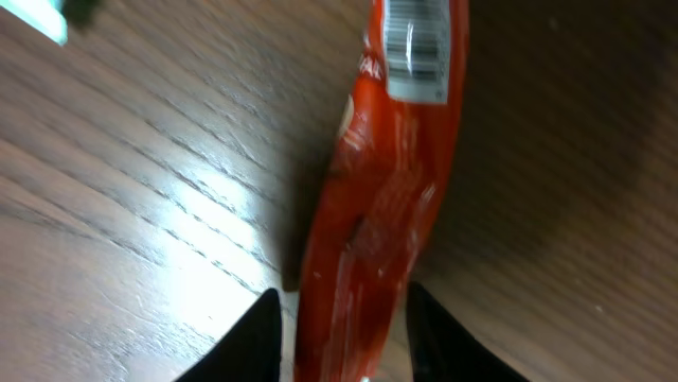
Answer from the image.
Prompt: If you convert top-origin pixel y to y-up coordinates using y' = height - y, which has the larger y', the barcode or the red pack?
Response: the barcode

Prompt: Which of the red pack or the barcode leaves more empty space between itself and the top of the image?
Response: the red pack

